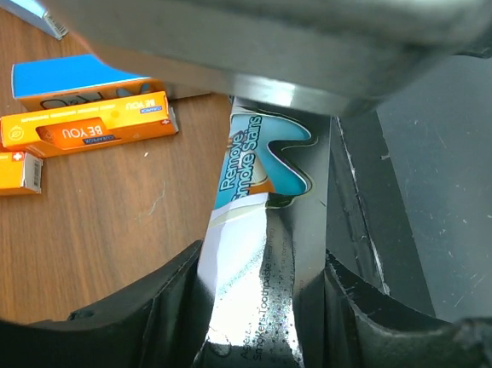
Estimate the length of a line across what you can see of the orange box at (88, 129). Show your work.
Real size ≈ 4.6 cm
Endpoints: (85, 104), (92, 148)
Apparent size = √((92 − 85)² + (148 − 104)²) = 45 px
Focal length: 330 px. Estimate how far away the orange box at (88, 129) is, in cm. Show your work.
Distance = focal length × real size / apparent size = 330 × 4.6 / 45 = 33.7 cm
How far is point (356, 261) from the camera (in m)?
0.361
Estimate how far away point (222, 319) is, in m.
0.098
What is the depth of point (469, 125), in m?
0.412
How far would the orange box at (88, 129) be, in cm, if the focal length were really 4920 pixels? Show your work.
Distance = focal length × real size / apparent size = 4920 × 4.6 / 45 = 502.9 cm
